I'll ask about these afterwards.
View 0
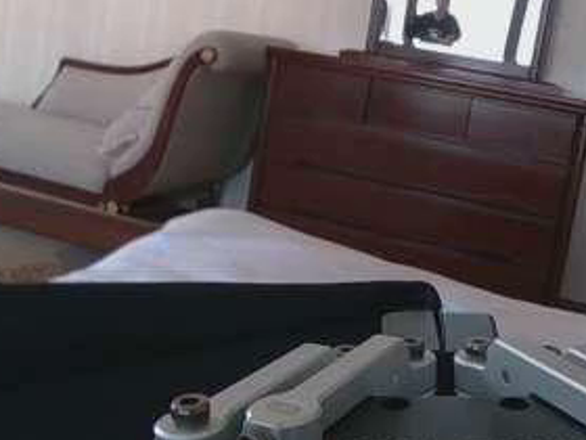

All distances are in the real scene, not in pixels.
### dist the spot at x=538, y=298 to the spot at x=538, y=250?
0.16 meters

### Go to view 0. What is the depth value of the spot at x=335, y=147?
2.92 meters

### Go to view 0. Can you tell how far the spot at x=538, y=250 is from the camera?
2.71 meters

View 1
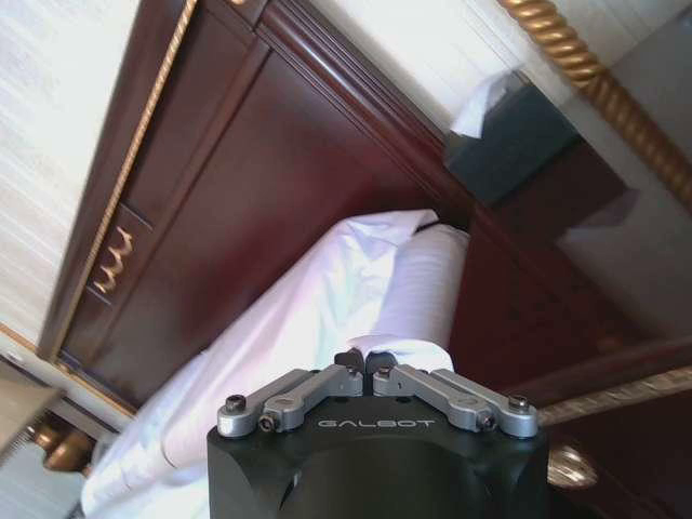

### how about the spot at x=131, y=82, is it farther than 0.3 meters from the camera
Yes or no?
Yes

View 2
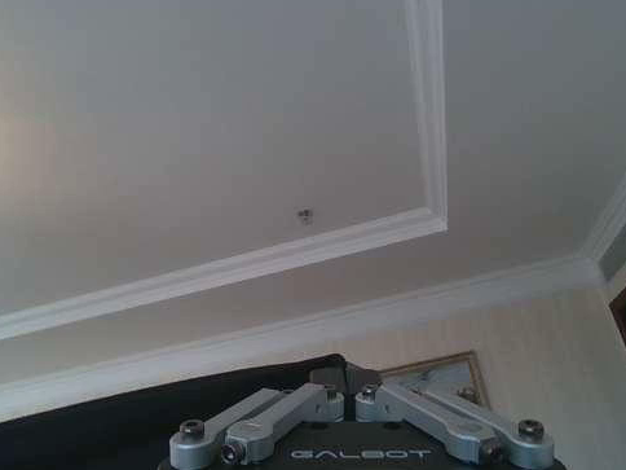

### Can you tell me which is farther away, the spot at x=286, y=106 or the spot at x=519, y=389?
The spot at x=519, y=389

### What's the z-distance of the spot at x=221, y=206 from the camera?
2.54 meters

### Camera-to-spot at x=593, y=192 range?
2.78 meters

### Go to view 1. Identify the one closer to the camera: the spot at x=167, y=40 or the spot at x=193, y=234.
The spot at x=167, y=40

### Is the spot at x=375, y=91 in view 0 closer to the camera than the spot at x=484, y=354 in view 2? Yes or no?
Yes

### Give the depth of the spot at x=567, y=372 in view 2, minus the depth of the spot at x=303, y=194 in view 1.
2.44 meters

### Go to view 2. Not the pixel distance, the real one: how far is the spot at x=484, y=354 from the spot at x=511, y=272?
0.64 meters

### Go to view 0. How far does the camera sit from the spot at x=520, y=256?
2.73 meters

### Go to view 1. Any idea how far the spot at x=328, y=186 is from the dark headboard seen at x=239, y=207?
0.22 meters

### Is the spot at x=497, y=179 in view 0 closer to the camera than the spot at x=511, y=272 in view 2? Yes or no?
Yes

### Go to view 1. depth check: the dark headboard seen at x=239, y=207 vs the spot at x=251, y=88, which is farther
The dark headboard seen at x=239, y=207

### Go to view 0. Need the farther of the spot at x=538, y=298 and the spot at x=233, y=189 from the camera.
The spot at x=233, y=189

